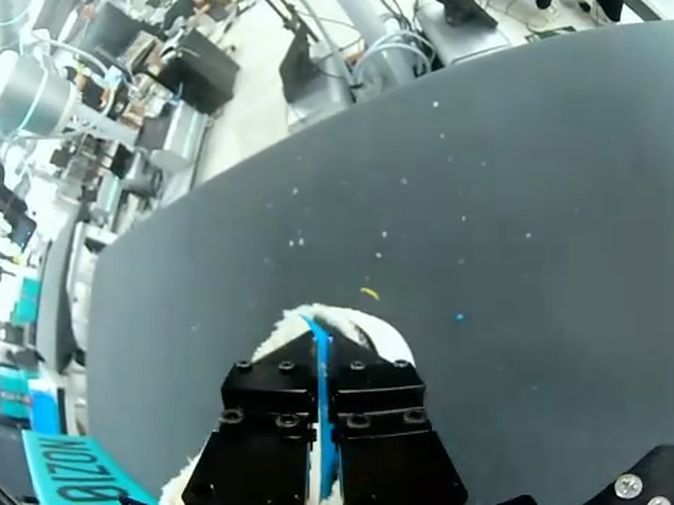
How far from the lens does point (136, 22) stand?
47.70 inches

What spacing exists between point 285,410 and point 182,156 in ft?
6.316

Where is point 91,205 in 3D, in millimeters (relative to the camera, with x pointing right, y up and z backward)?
(-2447, 420, -2291)

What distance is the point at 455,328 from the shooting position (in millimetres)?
150

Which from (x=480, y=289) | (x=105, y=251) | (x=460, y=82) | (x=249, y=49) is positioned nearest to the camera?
(x=480, y=289)

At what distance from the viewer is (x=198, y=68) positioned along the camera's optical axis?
1582 millimetres

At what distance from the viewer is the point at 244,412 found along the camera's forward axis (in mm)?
75

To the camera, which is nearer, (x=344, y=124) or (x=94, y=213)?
(x=344, y=124)

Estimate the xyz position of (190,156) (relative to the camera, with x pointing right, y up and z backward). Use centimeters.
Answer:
(-92.0, 59.8, -169.5)

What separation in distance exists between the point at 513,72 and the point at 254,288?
0.837 ft

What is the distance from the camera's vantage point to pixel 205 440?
0.216 meters

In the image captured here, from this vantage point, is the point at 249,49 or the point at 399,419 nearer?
the point at 399,419

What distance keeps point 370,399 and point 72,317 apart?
1.271 meters

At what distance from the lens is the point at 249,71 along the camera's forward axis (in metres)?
1.867

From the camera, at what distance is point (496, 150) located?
16.0 cm

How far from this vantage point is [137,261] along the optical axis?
36.9 centimetres

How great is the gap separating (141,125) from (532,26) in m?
2.227

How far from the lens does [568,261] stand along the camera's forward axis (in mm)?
126

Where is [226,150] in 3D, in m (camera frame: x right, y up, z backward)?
(-0.660, 0.608, -1.671)

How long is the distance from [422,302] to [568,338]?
0.085 metres

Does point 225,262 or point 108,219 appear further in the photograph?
point 108,219

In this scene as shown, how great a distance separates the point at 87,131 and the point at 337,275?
2163 mm

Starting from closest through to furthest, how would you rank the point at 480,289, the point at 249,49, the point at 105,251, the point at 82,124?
the point at 480,289 < the point at 105,251 < the point at 82,124 < the point at 249,49
